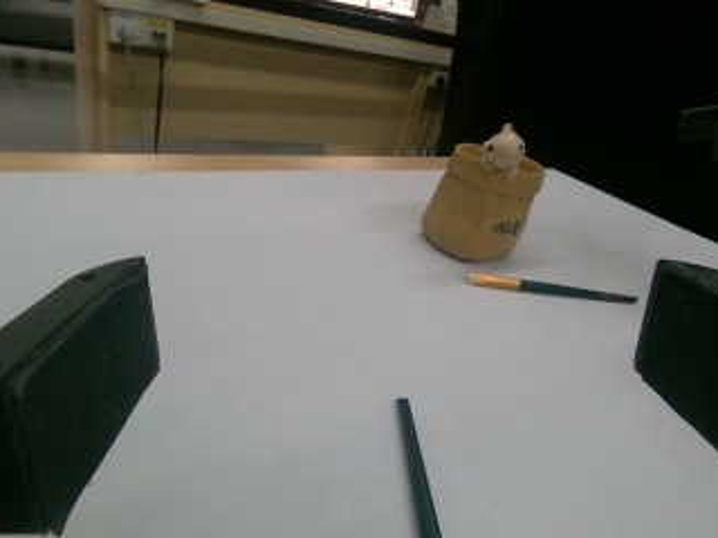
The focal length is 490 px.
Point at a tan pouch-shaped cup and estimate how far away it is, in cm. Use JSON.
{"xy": [479, 207], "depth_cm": 36.7}
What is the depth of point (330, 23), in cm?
145.3
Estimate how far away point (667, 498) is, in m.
0.22
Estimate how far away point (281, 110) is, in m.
1.72
